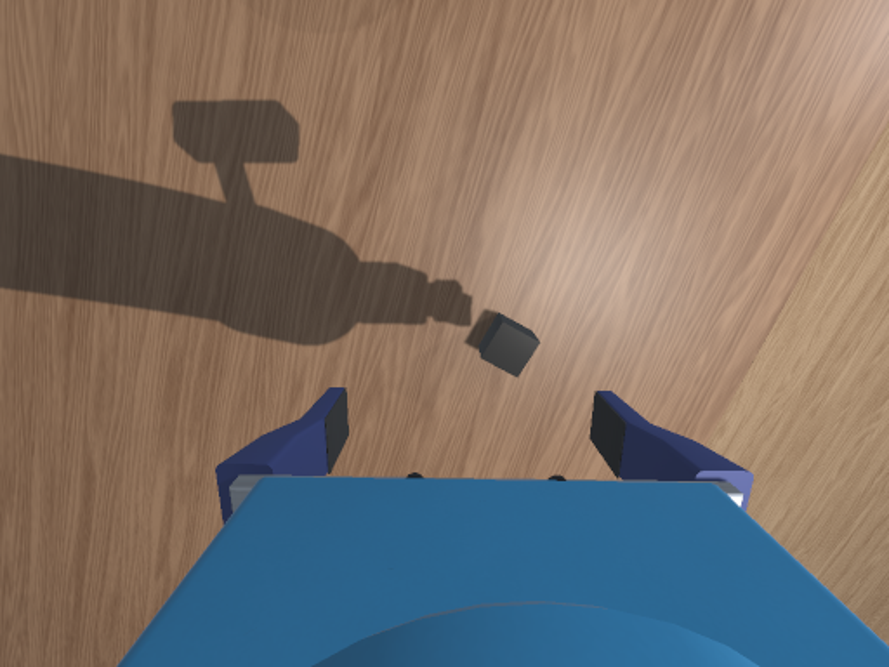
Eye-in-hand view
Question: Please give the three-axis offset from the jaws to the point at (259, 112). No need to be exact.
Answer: left 13 cm, up 15 cm, forward 14 cm

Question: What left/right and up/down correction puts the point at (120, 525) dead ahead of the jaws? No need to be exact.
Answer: left 30 cm, down 18 cm

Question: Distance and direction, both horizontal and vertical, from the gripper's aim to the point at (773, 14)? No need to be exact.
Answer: right 18 cm, up 19 cm

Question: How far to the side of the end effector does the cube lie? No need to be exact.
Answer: right 3 cm

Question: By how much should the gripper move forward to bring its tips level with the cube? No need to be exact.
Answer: around 11 cm

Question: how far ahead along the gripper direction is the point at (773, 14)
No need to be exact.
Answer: around 13 cm

